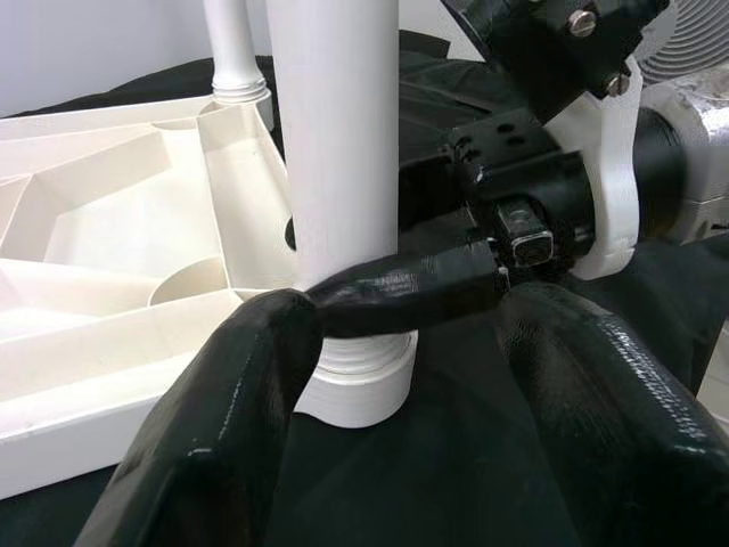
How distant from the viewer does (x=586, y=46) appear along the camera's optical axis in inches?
3.88

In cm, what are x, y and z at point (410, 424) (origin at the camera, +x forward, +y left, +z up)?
(19.5, -1.7, -6.4)

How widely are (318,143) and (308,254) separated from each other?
0.102 feet

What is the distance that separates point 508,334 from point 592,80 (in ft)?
0.20

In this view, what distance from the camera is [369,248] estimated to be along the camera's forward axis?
12.2 cm

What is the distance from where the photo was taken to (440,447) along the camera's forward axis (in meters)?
0.19

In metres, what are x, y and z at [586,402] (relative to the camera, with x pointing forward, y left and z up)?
(0.066, -0.031, -0.019)

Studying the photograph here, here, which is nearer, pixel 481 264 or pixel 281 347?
pixel 281 347

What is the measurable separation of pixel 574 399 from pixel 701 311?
0.773 ft

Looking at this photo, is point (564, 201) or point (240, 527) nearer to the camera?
point (240, 527)

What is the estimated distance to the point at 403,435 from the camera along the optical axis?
0.19 meters

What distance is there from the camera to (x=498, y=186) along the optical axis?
0.443 feet

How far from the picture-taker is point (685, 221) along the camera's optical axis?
0.480 ft

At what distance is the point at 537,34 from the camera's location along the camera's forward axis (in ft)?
0.33

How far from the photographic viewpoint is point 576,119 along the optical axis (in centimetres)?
12.8

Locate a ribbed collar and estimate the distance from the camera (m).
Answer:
(359,376), 0.162 m

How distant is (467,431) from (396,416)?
30 mm

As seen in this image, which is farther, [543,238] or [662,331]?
[662,331]
